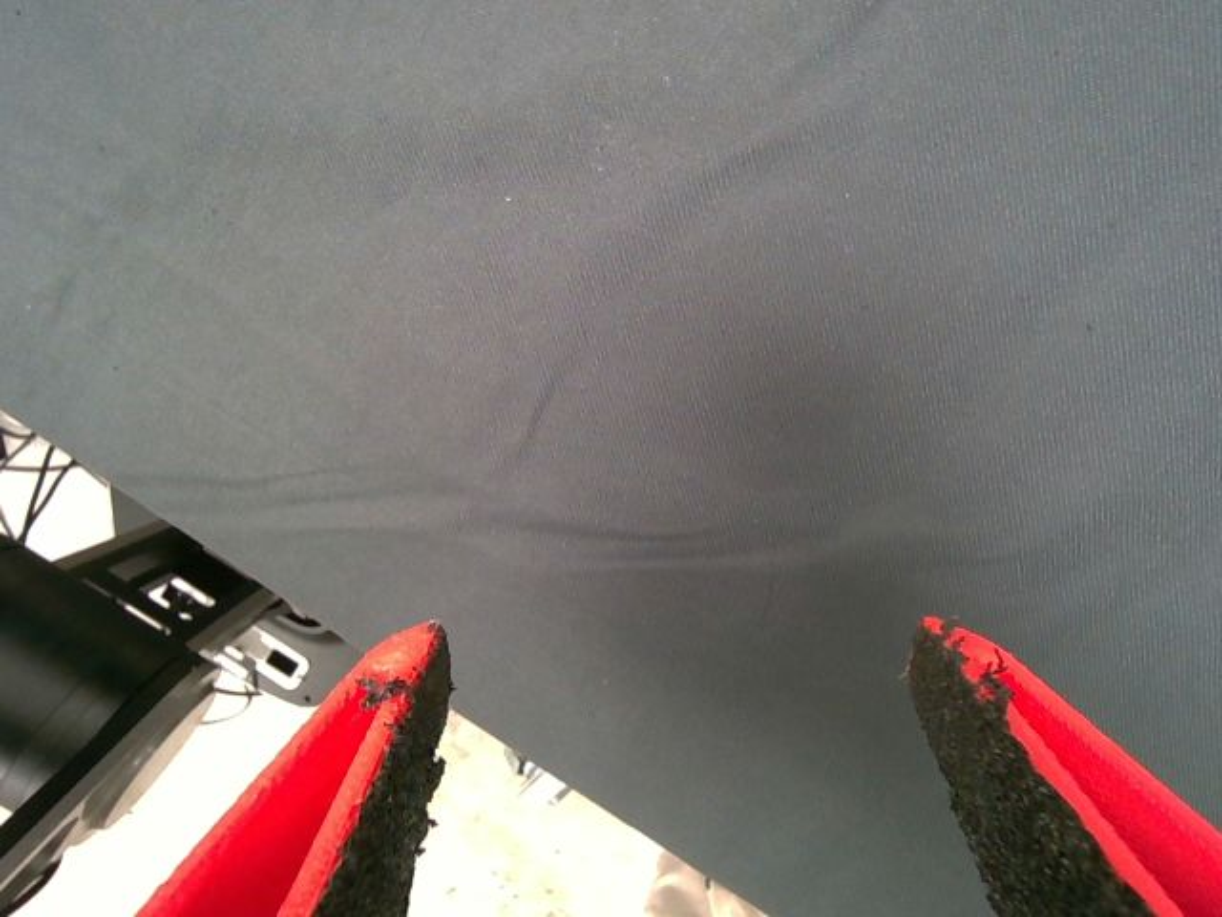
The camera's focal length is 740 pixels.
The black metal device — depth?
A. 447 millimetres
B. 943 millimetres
A.
